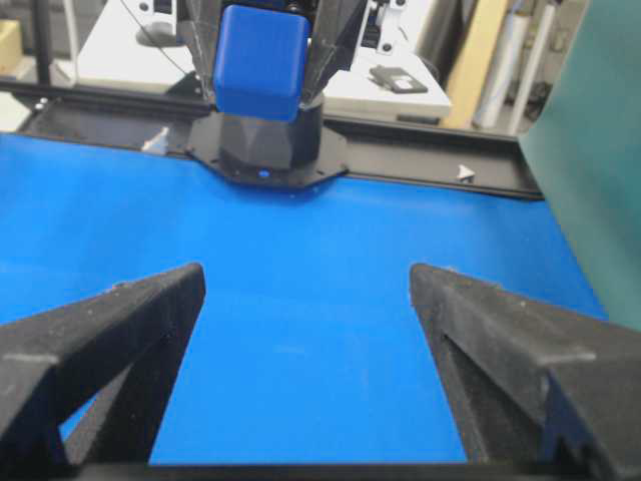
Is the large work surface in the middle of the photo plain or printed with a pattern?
Plain, with no printed pattern.
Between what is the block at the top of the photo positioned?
Between two dark gripper fingers.
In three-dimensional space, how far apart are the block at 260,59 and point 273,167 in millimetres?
496 millimeters.
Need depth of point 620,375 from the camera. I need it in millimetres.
88 millimeters.
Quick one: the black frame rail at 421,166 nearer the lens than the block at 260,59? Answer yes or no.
No.
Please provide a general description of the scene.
A flat blue work surface fills most of the view, with two large dark gripper fingers entering from the bottom corners. Across the surface, a blue block is held up in front of a dark, round mount on a wide base plate, beside a black rail. A white table with various items is visible in the background, and a teal panel stands at the right.
